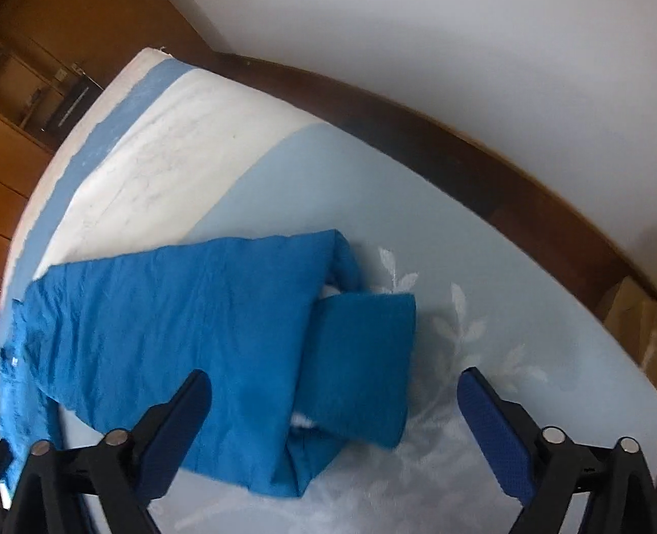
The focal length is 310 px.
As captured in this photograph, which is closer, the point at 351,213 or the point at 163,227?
the point at 351,213

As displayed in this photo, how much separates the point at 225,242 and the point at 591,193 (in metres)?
0.64

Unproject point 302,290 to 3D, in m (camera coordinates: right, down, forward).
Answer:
(-0.010, 0.009, 0.119)

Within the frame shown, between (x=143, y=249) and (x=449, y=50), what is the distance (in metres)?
0.57

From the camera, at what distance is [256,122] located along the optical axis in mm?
211

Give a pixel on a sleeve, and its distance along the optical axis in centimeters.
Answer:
(359, 358), 10.6 centimeters

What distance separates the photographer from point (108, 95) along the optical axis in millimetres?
624

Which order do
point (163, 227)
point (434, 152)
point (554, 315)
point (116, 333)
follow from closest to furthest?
1. point (554, 315)
2. point (116, 333)
3. point (163, 227)
4. point (434, 152)

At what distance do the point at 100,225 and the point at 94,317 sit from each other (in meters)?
0.13

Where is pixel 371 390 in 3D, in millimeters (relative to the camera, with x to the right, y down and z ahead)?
(15, 43, 102)

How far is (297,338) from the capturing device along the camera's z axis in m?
0.11

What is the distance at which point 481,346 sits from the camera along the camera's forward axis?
0.11 m

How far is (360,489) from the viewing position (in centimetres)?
10.4

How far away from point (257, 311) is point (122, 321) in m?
0.12

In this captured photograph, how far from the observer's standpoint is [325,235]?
0.13 m

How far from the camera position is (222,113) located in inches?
9.26

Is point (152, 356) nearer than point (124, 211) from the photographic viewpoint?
Yes

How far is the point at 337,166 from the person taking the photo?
172 mm
